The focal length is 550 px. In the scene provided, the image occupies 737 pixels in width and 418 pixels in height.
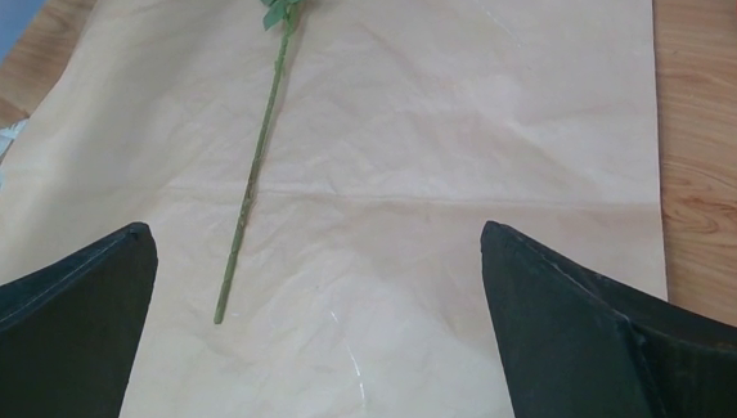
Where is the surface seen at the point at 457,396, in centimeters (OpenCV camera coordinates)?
(4.9, 10.5, 32.5)

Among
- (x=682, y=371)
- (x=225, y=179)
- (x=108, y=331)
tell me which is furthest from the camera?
(x=225, y=179)

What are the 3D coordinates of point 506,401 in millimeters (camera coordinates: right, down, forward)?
(74, 105, 317)

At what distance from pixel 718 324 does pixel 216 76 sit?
17.91 inches

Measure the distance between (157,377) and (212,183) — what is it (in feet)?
0.495

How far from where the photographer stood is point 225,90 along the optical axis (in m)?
0.469

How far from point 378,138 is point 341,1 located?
14.6 cm

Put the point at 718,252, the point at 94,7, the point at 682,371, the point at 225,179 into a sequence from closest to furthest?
the point at 682,371 < the point at 718,252 < the point at 225,179 < the point at 94,7

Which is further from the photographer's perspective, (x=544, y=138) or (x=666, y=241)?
(x=544, y=138)

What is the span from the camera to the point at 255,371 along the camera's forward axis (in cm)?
36.7

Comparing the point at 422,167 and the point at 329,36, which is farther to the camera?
the point at 329,36

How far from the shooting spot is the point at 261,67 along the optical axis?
1.531 feet

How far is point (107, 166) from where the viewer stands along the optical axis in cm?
47.9

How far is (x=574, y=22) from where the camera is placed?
38.8 cm

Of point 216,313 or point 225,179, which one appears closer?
point 216,313

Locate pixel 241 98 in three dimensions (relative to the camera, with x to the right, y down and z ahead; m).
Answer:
(-0.110, -0.095, 0.460)

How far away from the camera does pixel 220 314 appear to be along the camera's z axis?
0.391 m

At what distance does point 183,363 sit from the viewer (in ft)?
1.269

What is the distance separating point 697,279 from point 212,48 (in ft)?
1.353

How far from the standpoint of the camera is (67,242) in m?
0.464

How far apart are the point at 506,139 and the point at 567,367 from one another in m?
0.285

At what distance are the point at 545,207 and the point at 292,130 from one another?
198 mm

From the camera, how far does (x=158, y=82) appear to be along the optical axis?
1.630 feet
